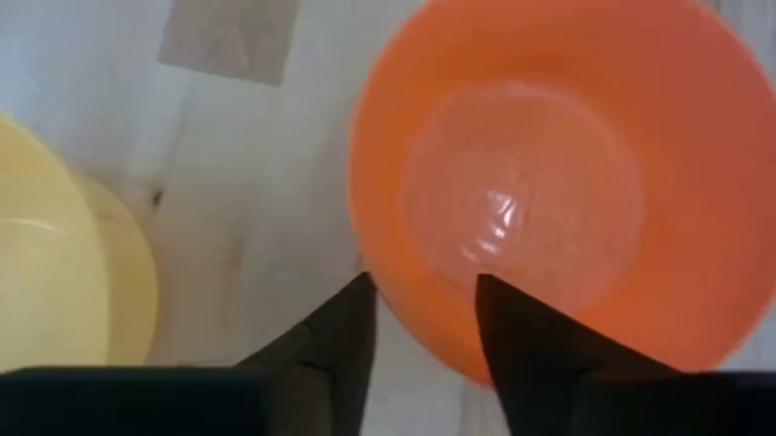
the orange bowl at (564,150) left/right of gripper - right
TCP to the orange bowl at (564,150) along tool axis - 3.9 cm
vertical error from the gripper axis to the orange bowl at (564,150), wrist view - 3.1 cm up
